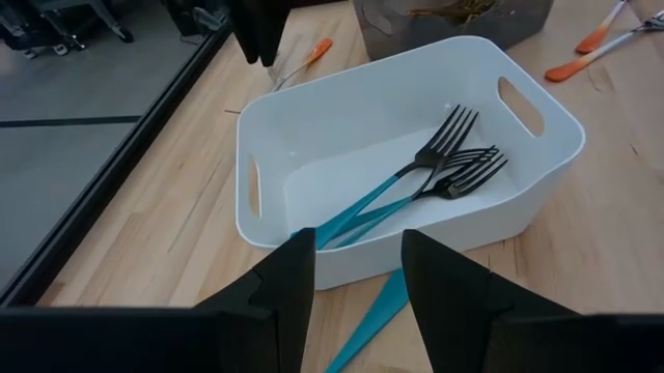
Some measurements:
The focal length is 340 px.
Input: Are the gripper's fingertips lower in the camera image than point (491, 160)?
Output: Yes.
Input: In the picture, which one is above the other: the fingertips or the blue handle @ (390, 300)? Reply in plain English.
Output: The fingertips appear above the blue handle @ (390, 300) in the picture.
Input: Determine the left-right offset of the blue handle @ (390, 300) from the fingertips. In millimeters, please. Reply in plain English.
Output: To line the gripper up with the blue handle @ (390, 300), it needs to move 27 millimeters right.
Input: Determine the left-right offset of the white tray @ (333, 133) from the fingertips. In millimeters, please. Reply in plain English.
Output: To line the gripper up with the white tray @ (333, 133), it needs to move 11 millimeters left.
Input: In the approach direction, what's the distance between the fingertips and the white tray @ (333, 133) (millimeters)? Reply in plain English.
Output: The gripper's remaining advance to be level with the white tray @ (333, 133) is 199 millimeters.
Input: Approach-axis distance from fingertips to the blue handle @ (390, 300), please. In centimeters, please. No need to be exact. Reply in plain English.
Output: The blue handle @ (390, 300) lies ahead of the gripper tips, along the gripper axis, by 9 centimeters.
